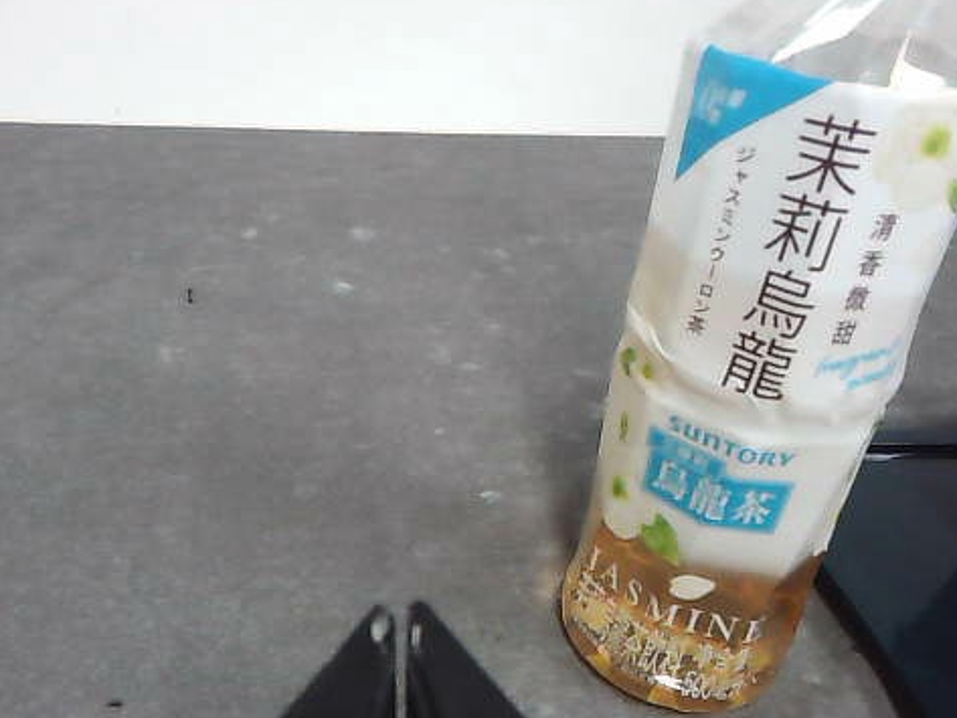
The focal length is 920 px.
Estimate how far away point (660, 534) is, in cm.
23.4
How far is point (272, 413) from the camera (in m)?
0.37
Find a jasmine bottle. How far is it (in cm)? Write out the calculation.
Location: (771, 330)
Edge pixels: (640, 250), (909, 351)
Size in the image = sqrt((909 - 640)**2 + (351 - 250)**2) = 287 px
Actual size ~ 6.2 cm
Depth = focal length * actual size / size in the image = 920 * 6.2 / 287 = 19.9 cm
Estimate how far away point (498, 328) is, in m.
0.44
